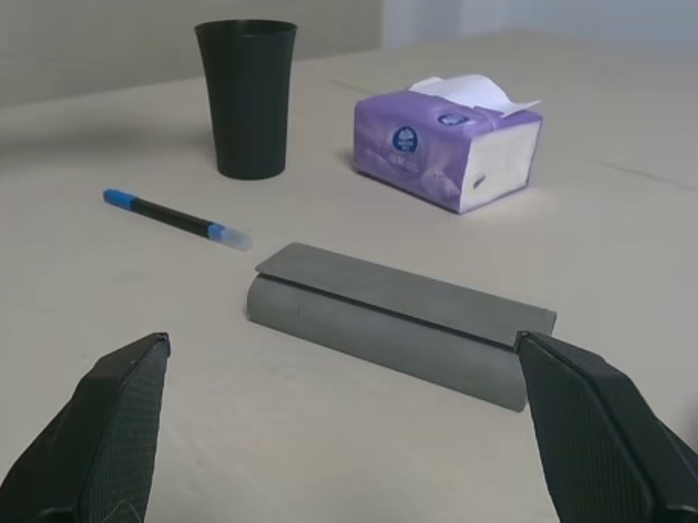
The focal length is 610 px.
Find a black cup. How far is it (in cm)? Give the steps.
Position in the image: (246, 55)
Endpoints: (246, 20), (246, 178)
Apparent size = 178 - 20 = 158 px
Real size ≈ 13.1 cm
Depth = focal length × real size / apparent size = 610 × 13.1 / 158 = 50.6 cm
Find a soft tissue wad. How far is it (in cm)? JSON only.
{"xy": [450, 141], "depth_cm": 45.2}
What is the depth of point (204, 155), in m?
0.583
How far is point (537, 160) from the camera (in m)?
0.575
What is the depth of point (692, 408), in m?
0.295
